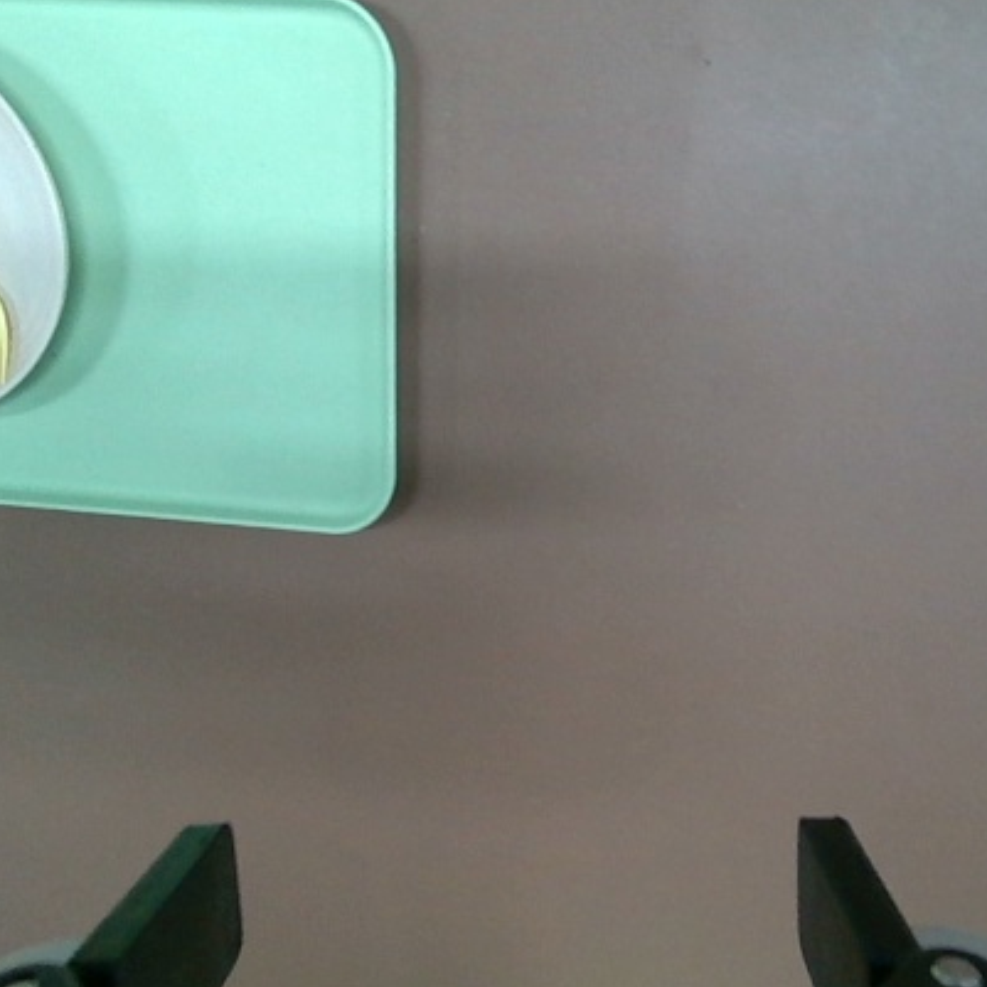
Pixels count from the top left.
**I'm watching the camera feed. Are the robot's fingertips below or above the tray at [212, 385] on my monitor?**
below

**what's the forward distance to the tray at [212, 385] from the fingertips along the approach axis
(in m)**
0.352m

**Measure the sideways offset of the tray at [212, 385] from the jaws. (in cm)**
18.2cm to the left

